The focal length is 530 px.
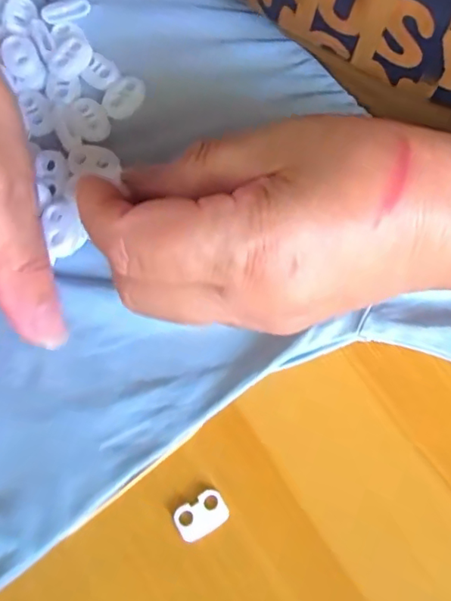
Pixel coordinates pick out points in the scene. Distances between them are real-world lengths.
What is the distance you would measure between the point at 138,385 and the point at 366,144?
0.394 feet

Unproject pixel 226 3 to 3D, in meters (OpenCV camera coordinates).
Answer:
(0.001, -0.145, 0.262)

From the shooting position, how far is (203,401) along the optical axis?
7.85 inches

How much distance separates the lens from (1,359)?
0.218 meters

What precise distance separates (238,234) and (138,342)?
3.39 inches

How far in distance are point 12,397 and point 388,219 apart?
0.156 meters

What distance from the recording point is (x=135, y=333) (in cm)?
21.4

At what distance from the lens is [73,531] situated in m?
0.193

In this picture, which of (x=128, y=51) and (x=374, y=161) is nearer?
(x=374, y=161)

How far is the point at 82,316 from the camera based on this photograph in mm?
215

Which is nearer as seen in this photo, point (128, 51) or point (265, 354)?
point (265, 354)

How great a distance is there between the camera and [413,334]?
19.8 centimetres

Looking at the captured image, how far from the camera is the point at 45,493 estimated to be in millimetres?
196

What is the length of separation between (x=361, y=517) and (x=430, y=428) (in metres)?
0.043

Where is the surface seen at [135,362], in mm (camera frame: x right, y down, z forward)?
(-34, 24, 210)

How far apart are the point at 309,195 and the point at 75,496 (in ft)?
0.441

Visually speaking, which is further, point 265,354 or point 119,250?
point 265,354

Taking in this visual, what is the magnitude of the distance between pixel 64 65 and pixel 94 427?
0.159 meters

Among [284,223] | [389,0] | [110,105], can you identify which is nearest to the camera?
[284,223]

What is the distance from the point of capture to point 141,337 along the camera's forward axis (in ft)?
0.700

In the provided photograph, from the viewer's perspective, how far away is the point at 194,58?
0.254 metres

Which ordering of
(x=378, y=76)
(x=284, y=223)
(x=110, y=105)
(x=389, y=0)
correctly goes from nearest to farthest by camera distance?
(x=284, y=223) → (x=389, y=0) → (x=378, y=76) → (x=110, y=105)

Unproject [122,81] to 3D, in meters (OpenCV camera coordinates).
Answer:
(-0.046, -0.099, 0.246)
